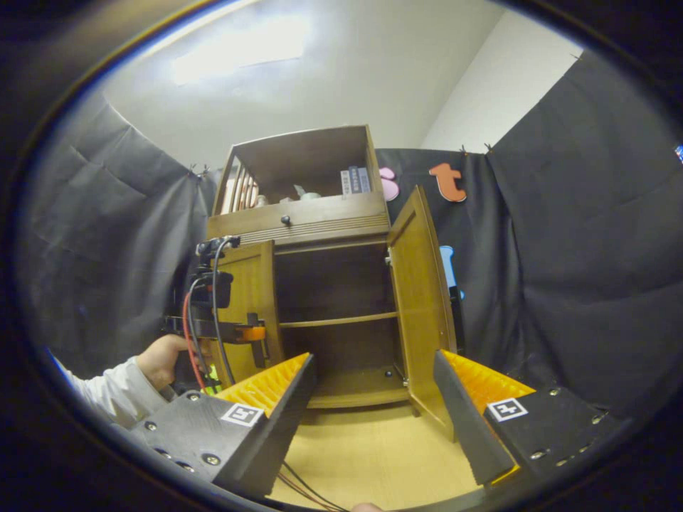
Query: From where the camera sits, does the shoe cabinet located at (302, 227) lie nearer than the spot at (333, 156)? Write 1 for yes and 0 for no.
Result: 1
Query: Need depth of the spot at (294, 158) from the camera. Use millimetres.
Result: Somewhere near 788 mm.
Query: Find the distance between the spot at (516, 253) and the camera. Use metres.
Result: Its depth is about 0.701 m.
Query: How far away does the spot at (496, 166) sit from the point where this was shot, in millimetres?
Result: Estimated at 802 mm.
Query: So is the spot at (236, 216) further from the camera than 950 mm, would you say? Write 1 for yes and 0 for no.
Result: 0
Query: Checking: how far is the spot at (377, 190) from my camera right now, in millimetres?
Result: It's 547 mm away.
